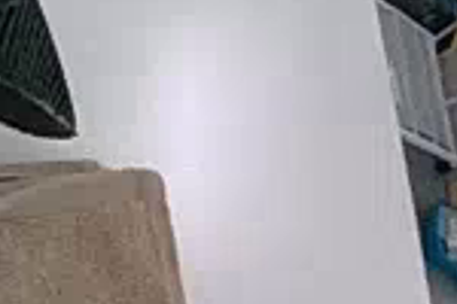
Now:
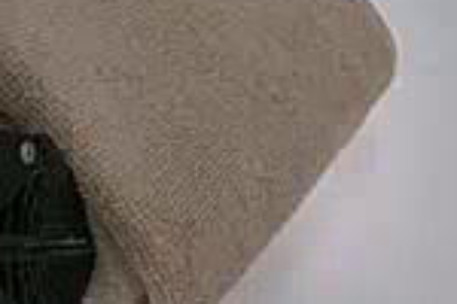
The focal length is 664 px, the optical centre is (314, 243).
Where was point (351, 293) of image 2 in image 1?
[221, 251]
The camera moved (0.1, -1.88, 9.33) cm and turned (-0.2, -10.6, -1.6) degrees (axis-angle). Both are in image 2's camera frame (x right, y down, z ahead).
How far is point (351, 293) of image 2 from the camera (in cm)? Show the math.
Match in image 1: (221, 251)
Lens distortion: small
Without the rotation = (221, 251) rotated by (0.2, 10.6, 1.6) degrees = (344, 248)
Shift in y = 248 − 293 = -45 px
Pixels from centre = 248 − 243 = 5 px
Depth = (focal length × move down − pixels from centre × move ahead) ÷ shift = (664 × (-1.88) − 5 × 9.33) ÷ (-45) = (-1248.32 − 46.65) ÷ (-45) = -1294.97 ÷ (-45) = 28.8 cm
